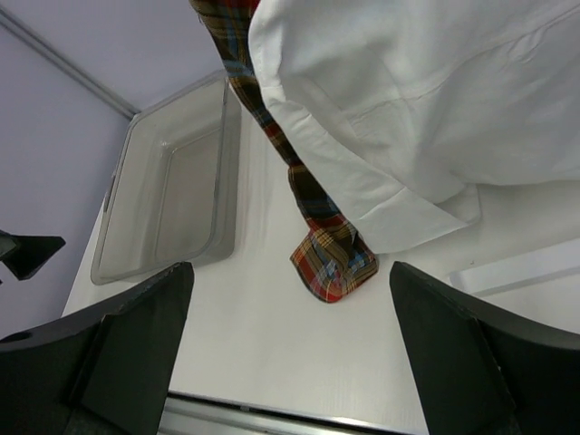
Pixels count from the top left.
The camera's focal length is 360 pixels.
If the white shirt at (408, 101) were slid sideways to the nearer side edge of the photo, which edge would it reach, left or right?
right
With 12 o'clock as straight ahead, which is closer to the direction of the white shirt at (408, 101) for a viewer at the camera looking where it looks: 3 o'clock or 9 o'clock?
3 o'clock
